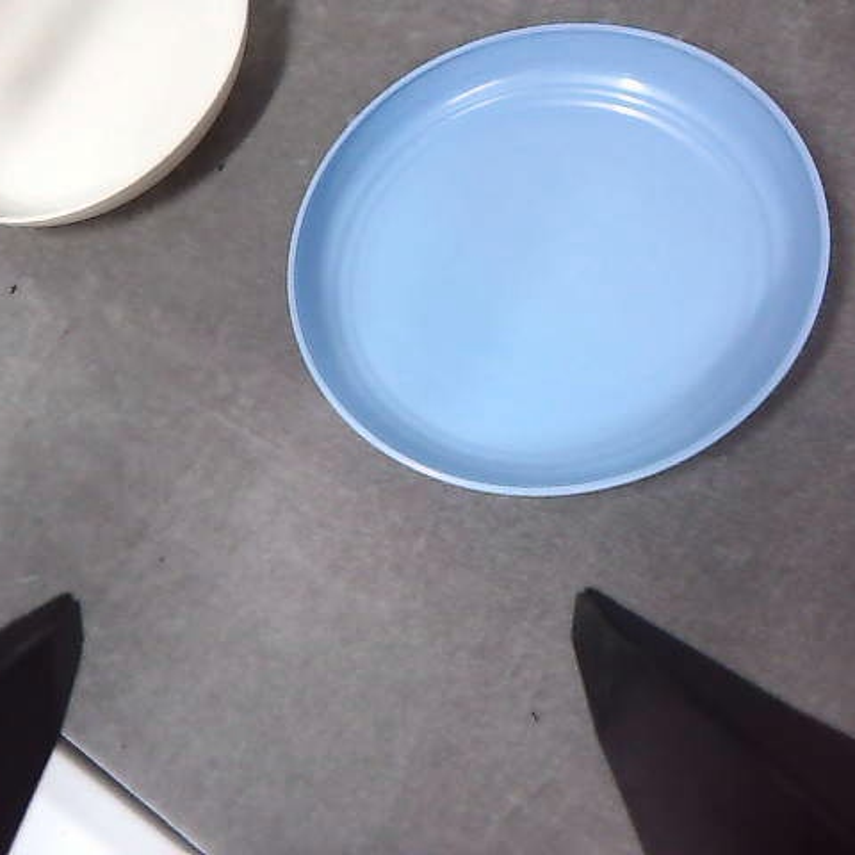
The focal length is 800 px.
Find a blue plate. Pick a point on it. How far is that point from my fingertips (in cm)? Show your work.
Where the fingertips would meet: pixel (334, 618), depth ≈ 12.3 cm
Blue plate: pixel (560, 244), depth ≈ 32.8 cm
Ahead = object depth - fingertip depth = 32.8 - 12.3 = 20.5 cm
Right of the fingertips ≈ 9.4 cm
Down from the fingertips ≈ -10.3 cm
Distance = sqrt(ahead^2 + right^2 + down^2) = sqrt(20.5^2 + 9.4^2 + (-10.3)^2) = 24.8 cm
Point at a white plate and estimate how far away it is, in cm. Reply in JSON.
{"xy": [50, 107], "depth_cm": 43.1}
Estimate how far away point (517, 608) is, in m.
0.297
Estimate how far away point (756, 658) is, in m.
0.272
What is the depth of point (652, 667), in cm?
9.6
